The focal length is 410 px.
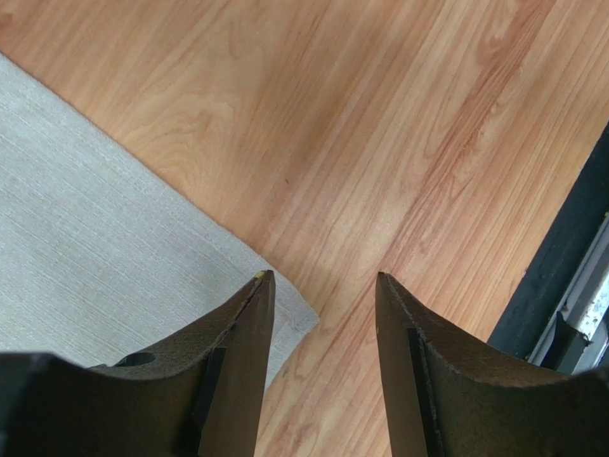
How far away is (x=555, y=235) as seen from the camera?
208 mm

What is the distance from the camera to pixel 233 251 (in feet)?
0.617

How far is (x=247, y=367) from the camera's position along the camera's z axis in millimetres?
97

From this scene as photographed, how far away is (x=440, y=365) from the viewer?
71mm

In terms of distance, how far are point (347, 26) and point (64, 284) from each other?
6.77 inches

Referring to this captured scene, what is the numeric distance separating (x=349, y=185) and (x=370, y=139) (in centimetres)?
2.4

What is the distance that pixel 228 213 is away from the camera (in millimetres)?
189

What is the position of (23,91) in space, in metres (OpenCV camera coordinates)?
(-0.119, -0.058, 0.180)

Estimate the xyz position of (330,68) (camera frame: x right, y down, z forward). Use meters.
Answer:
(0.012, -0.075, 0.192)

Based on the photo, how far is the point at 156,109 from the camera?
0.185 m

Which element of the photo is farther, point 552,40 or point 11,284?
point 552,40

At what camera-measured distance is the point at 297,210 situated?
0.628 ft

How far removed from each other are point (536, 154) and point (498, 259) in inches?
2.25

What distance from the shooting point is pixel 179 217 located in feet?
0.606

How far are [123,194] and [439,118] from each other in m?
0.150

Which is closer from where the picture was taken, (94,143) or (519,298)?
(94,143)

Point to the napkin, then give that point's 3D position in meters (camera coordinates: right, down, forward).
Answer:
[39, 257], at (-0.113, 0.012, 0.181)
